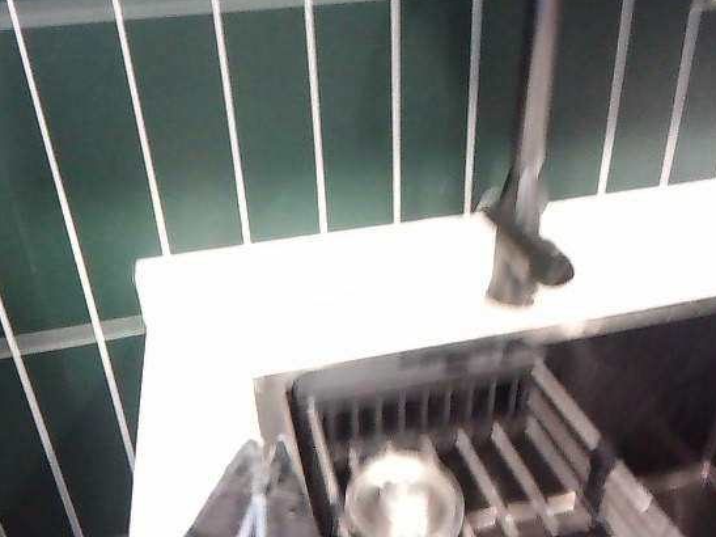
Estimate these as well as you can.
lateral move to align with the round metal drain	Right by 67 millimeters.
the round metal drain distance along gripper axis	221 millimeters.
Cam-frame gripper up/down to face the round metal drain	Down.
